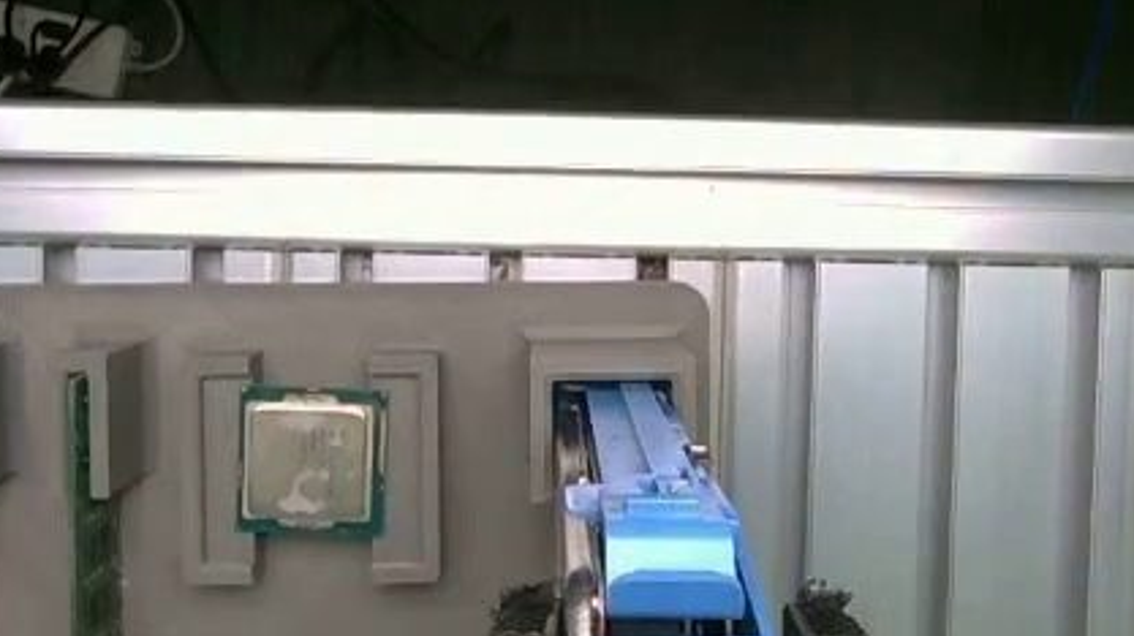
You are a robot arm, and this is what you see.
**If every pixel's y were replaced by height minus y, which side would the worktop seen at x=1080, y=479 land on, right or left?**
Right.

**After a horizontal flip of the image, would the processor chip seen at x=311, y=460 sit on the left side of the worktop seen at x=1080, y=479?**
No.

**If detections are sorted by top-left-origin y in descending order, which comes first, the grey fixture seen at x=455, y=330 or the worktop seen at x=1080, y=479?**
The worktop.

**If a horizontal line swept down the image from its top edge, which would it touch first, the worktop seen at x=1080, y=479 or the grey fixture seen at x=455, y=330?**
The grey fixture.

